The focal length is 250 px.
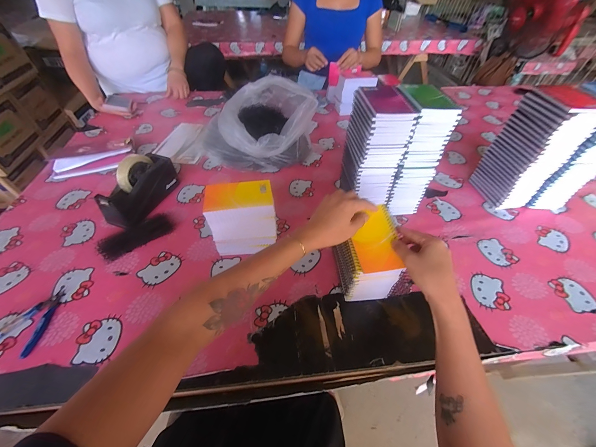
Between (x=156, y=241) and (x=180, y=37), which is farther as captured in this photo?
(x=180, y=37)

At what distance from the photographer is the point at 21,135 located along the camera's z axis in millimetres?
1624

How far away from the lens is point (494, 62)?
6.364 ft

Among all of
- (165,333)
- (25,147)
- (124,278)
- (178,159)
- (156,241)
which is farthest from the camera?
(25,147)

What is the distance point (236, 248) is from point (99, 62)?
1.21 meters

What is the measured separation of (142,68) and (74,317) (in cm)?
117.1

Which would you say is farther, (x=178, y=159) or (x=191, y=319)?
(x=178, y=159)

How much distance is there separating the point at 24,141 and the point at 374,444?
2.63 meters

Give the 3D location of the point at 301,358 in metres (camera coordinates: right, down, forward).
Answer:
(0.005, 0.240, 0.450)

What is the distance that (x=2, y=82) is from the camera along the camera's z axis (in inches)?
62.00

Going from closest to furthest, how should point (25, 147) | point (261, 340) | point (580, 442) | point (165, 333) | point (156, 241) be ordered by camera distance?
point (165, 333) → point (261, 340) → point (156, 241) → point (580, 442) → point (25, 147)

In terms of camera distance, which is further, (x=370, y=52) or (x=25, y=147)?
(x=25, y=147)

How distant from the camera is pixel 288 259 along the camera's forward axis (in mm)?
385

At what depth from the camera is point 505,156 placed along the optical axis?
0.68 metres

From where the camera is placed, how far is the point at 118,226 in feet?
2.07

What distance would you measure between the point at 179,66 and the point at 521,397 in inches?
86.43

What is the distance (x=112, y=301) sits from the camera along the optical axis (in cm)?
51.2

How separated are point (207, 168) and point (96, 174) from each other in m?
0.33

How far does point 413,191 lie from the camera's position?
634 millimetres

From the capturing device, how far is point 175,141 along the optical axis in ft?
3.03

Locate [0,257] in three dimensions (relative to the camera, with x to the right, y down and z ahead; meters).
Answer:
(-0.686, 0.078, 0.585)

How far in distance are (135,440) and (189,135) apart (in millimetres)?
913

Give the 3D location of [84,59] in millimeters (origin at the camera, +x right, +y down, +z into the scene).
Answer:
(-962, -738, 1140)
